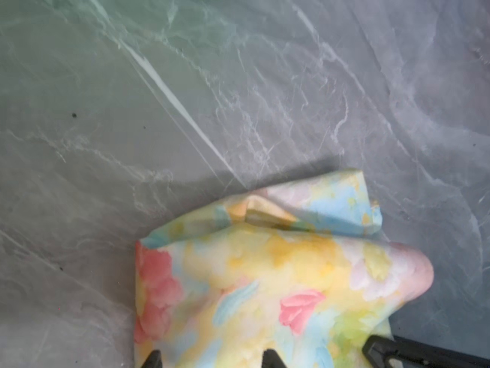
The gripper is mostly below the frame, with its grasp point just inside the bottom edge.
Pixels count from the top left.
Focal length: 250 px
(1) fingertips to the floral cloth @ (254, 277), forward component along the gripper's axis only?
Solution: Roughly 3.9 centimetres
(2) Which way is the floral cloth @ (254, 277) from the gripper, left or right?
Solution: Right
